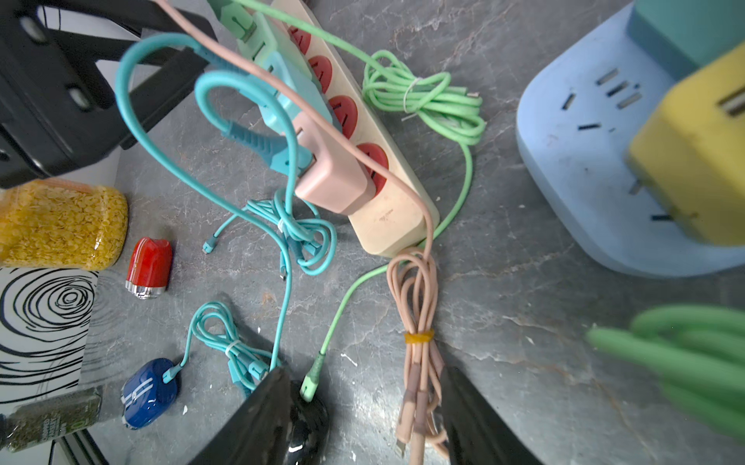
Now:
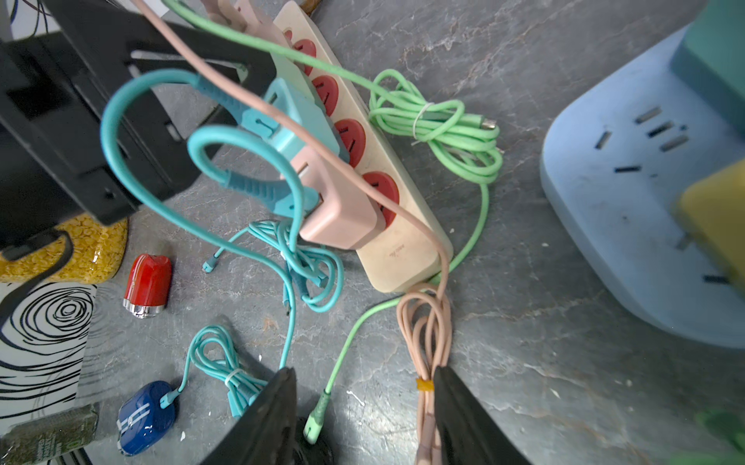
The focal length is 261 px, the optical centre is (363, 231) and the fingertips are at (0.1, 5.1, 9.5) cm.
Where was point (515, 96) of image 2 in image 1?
[496, 70]
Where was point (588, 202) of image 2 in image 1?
[555, 157]
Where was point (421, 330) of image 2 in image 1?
[408, 290]
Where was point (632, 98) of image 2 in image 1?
[594, 62]
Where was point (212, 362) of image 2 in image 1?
[213, 335]
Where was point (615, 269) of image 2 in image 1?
[578, 216]
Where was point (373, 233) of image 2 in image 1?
[364, 199]
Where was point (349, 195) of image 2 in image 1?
[340, 158]
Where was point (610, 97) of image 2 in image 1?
[575, 62]
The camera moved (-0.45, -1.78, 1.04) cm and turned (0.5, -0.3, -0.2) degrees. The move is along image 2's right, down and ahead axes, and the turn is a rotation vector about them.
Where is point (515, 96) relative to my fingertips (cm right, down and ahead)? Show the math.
Match in image 1: (496, 70)
Lens distortion: small, but non-square pixels can throw off triangulation
Depth by eye ~ 15.0 cm
Right of the camera ~ 8.8 cm
Down from the camera ~ -7.2 cm
From the fingertips = (right, down, depth) - fingertips = (8.8, -7.2, 15.0) - (0.1, 5.1, 9.5) = (8.7, -12.3, 5.5) cm
Between the fingers? no
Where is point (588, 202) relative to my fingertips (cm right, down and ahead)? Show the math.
Match in image 1: (555, 157)
Lens distortion: small, but non-square pixels can throw off triangulation
Depth by eye ~ 10.3 cm
Right of the camera = (x - centre x) * depth / focal length = (588 - 363) * 10.3 / 261 = 8.9 cm
Down from the camera = (y - centre y) * depth / focal length = (202 - 231) * 10.3 / 261 = -1.1 cm
From the fingertips = (right, down, depth) - fingertips = (8.9, -1.1, 10.3) - (0.1, 5.1, 9.5) = (8.8, -6.2, 0.8) cm
Between the fingers? no
